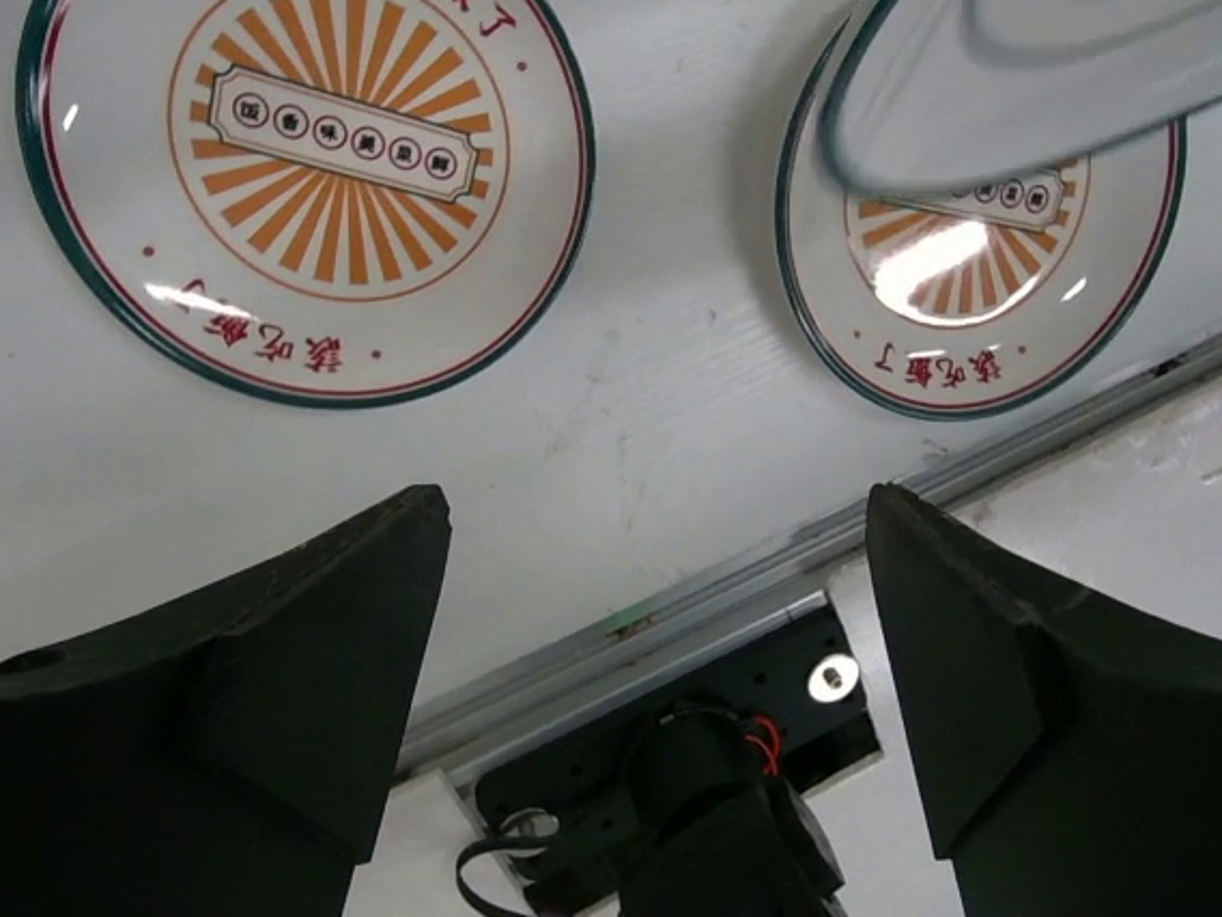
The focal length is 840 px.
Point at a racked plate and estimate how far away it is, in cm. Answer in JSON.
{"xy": [306, 119], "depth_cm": 28.9}
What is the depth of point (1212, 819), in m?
0.056
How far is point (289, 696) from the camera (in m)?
0.092
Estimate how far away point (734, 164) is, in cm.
34.1
